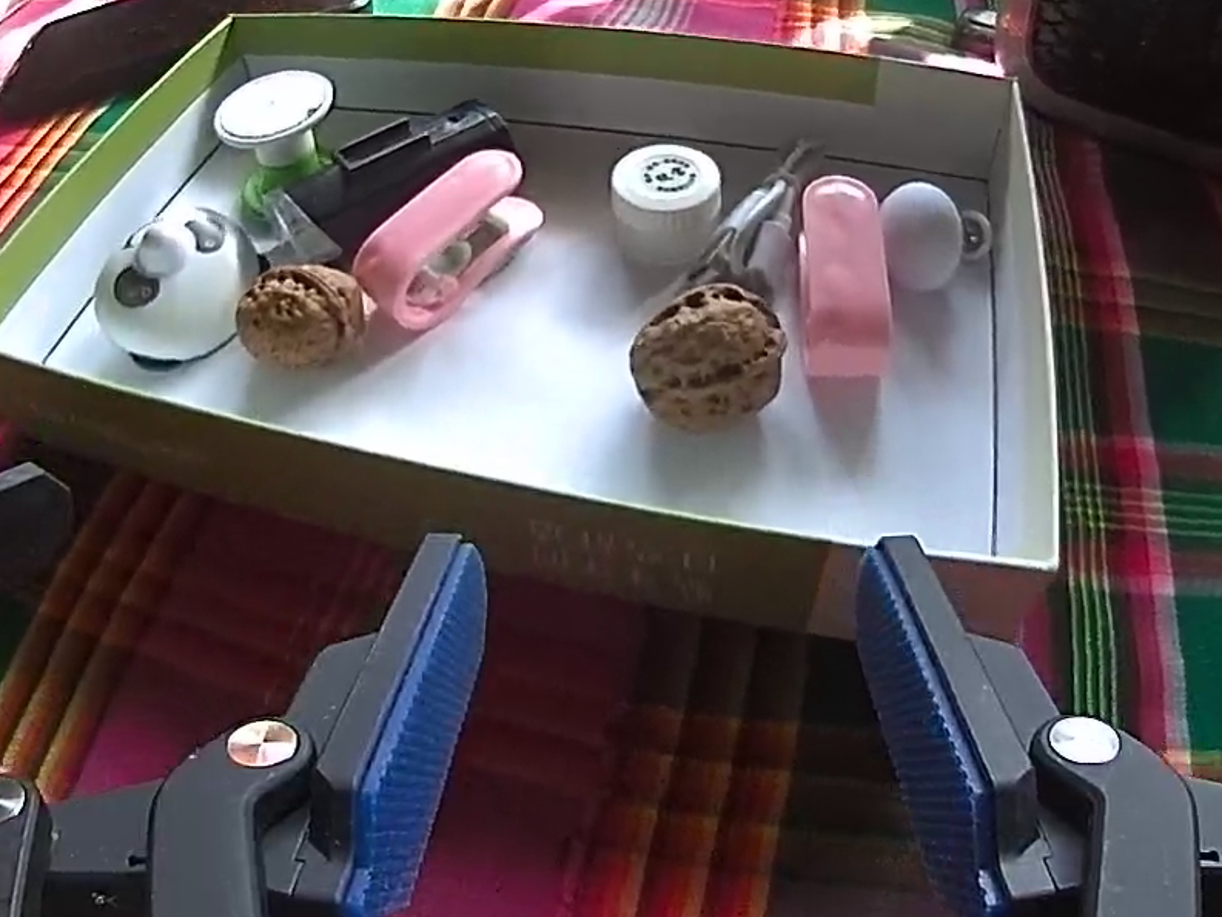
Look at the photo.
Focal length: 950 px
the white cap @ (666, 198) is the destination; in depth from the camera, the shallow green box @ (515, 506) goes farther
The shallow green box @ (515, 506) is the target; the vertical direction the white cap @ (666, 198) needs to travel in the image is down.
